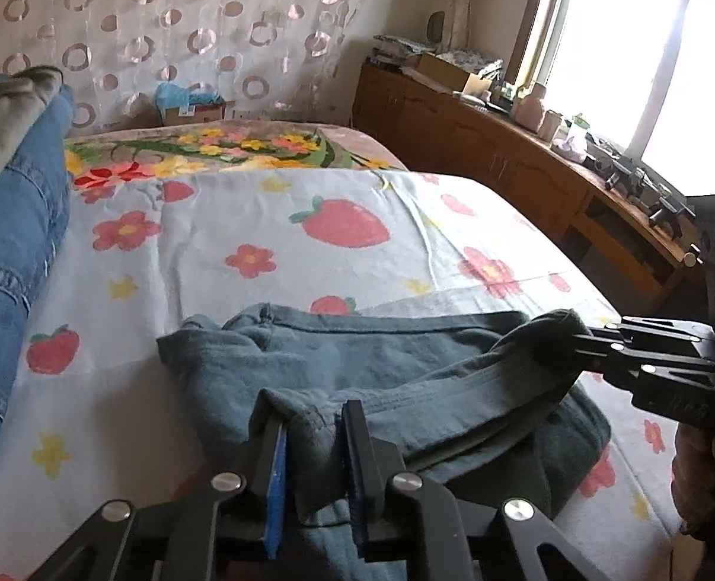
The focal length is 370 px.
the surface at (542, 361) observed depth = 183 mm
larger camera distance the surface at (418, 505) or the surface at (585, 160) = The surface at (585, 160)
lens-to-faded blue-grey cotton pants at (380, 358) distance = 198 mm
